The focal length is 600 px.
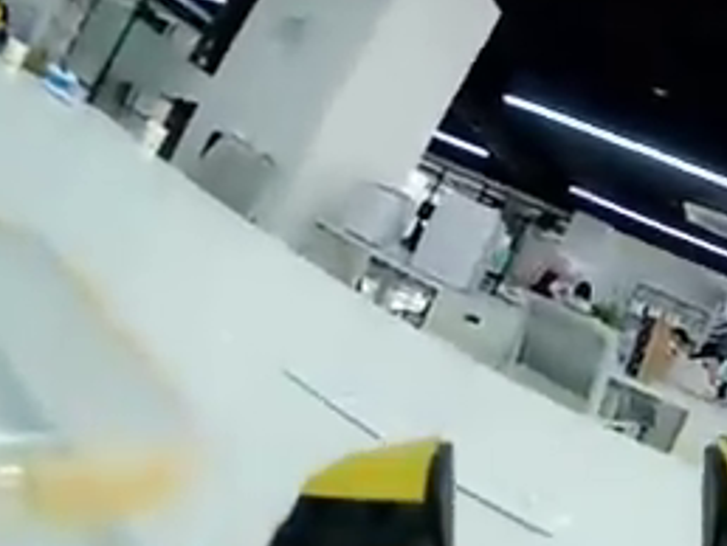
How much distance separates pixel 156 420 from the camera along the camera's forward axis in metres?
0.366

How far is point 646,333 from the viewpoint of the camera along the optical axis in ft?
7.464

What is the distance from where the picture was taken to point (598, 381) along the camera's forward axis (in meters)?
2.013

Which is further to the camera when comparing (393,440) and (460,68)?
(460,68)

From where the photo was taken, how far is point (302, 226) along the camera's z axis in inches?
131.59

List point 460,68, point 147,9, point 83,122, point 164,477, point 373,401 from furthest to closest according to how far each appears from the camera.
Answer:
1. point 147,9
2. point 460,68
3. point 83,122
4. point 373,401
5. point 164,477

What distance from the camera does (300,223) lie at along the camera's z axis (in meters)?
3.301

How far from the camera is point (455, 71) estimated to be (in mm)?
3848

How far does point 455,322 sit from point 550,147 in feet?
9.378

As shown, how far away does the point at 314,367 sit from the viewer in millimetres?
654

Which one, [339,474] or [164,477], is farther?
[164,477]

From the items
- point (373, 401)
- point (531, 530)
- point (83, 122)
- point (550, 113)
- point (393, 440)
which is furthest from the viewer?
point (550, 113)

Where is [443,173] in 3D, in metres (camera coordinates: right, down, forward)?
(0.729, -0.912, 5.344)

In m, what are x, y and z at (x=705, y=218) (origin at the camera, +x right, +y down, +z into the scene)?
(2.750, -0.413, 4.210)

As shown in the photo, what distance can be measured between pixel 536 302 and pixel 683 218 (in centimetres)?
286.2

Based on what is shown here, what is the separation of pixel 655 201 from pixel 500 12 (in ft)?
6.587

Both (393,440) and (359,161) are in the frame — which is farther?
(359,161)

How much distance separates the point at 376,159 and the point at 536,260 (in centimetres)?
199.5

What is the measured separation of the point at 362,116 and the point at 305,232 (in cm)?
72.8

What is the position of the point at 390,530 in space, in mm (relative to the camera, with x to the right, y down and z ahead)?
(1, 39, 85)

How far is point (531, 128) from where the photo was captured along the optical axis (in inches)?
192.58

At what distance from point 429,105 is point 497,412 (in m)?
3.272

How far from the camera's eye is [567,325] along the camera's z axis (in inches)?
84.88
